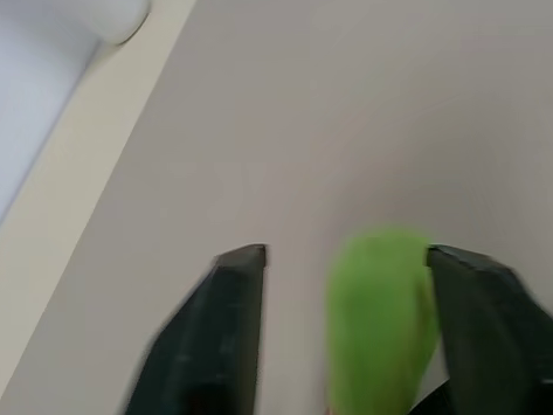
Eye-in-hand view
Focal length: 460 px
- what is distance of the point at 449,262 to the camera
(in centimeters) A rough figure will do. Answer in JSON.
- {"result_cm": 9}
- depth of the point at 234,285
(in centimeters) A rough figure will do. Answer in JSON.
- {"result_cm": 8}
- Please report the distance between the lens and the point at 233,292. (in centimeters) A rough figure will do. Answer in JSON.
- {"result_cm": 7}
- How far does the point at 505,343 lie from the point of view of this shot? (in centimeters) A rough figure will do. Answer in JSON.
- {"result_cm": 6}
- Distance from the point at 234,285 to the point at 505,343? (in centimeters) A rough figure will do. Answer in JSON.
- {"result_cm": 4}
- What's the 3D distance the point at 439,279 to the point at 233,292? (in centimeters) A rough figure will do. Answer in JSON.
- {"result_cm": 4}
